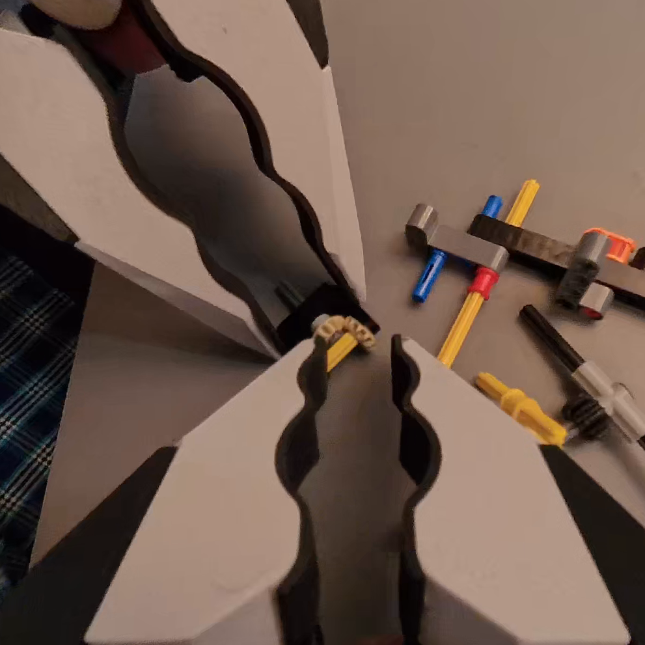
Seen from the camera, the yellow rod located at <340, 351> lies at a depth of 15.5 cm.
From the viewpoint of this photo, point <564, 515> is 7.5 cm away.
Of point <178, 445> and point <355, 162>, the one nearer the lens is point <178, 445>.
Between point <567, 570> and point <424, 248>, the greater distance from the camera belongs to point <424, 248>.
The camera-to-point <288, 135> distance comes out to 13.4 cm.
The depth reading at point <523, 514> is 7.5 cm.
